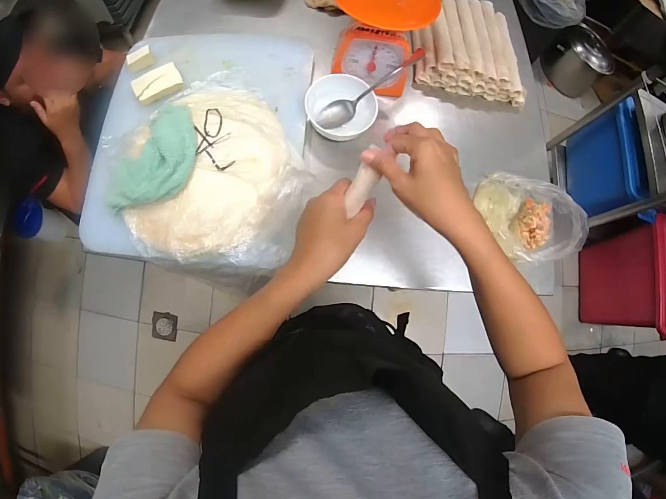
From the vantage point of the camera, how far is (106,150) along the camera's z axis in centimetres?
46.4

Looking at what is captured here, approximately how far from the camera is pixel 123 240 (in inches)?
18.32

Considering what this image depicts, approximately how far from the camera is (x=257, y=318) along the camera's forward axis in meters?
0.35

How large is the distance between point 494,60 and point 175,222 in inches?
22.99

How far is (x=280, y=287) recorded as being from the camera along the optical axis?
352mm

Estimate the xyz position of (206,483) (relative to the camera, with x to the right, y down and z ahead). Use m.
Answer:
(-0.086, 0.164, 0.203)

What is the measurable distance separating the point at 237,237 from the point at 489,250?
0.31 metres

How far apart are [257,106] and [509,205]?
410 millimetres

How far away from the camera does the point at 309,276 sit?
1.153 feet

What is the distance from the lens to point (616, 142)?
98.4cm

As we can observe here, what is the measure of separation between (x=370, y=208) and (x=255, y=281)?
0.667ft

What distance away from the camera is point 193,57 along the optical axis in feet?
1.68

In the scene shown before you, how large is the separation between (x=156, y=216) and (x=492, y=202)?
49.6 cm

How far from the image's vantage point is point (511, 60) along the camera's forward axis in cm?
54.1

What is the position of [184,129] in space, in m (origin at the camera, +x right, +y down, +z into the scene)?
(-0.217, -0.174, 0.477)

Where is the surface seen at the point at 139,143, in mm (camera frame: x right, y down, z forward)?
(-288, -156, 466)

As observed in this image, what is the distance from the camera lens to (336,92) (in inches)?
20.18

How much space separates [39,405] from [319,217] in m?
1.67
